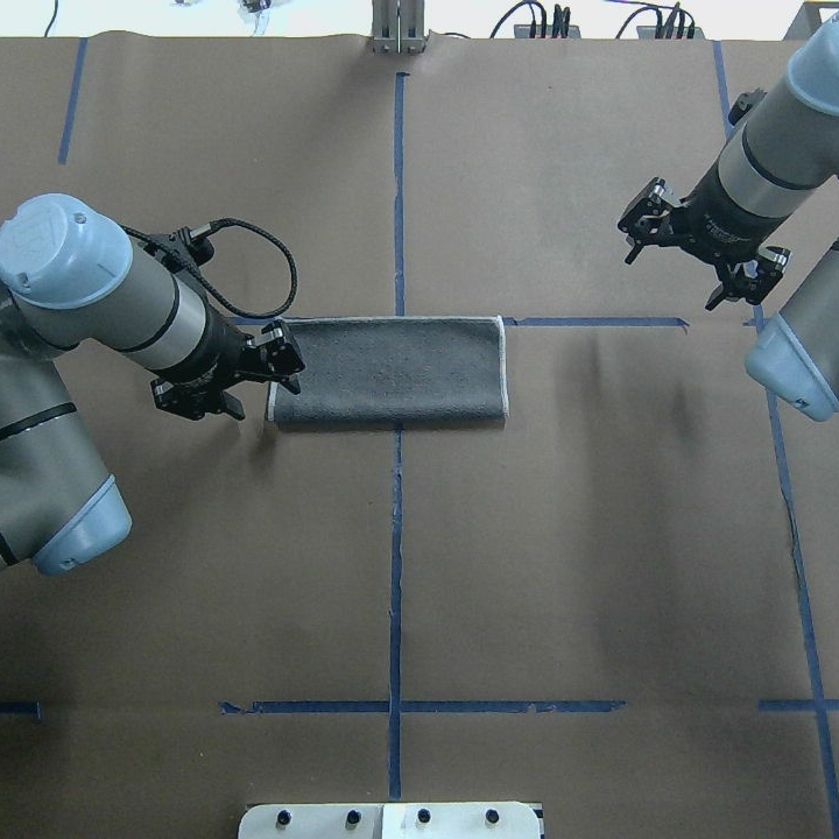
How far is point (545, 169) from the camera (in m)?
0.973
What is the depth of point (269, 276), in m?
0.918
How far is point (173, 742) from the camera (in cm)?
74.2
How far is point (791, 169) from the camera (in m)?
0.586
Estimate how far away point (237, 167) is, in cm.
97.1
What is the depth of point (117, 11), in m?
1.190
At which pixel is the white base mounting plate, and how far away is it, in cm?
(323, 819), 70.6 cm
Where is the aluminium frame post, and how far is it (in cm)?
(397, 26), 99.0 cm
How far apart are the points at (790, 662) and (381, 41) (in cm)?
83.7
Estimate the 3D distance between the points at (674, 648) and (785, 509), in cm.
18.6
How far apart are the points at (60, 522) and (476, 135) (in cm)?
66.5
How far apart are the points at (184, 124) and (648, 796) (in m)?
0.887
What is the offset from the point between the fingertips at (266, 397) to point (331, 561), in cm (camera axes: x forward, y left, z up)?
-2.9, -7.0, -16.2
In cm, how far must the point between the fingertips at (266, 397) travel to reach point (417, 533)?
20.7
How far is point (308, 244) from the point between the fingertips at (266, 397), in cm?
20.7
